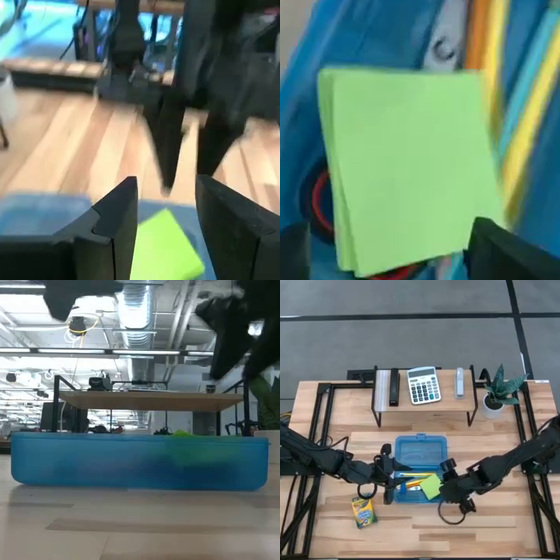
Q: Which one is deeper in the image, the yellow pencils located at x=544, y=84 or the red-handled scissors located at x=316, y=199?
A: the yellow pencils
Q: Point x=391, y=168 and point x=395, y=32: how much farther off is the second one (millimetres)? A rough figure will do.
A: 51 mm
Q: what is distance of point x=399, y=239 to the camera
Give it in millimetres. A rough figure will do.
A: 166 mm
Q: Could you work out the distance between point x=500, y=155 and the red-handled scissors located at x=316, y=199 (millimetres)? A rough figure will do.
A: 93 mm
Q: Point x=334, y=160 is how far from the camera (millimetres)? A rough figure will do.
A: 156 mm
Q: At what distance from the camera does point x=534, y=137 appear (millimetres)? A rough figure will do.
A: 239 mm
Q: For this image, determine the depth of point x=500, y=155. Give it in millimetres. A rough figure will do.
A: 221 mm
